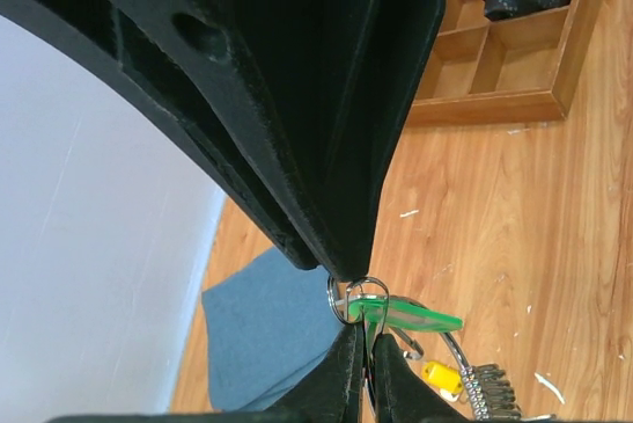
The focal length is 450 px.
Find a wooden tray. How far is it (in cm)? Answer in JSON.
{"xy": [507, 71], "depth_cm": 49.4}
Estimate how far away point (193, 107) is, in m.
0.100
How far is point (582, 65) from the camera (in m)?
0.445
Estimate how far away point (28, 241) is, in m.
0.611
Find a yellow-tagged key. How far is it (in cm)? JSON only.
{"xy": [438, 374], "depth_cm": 44.6}
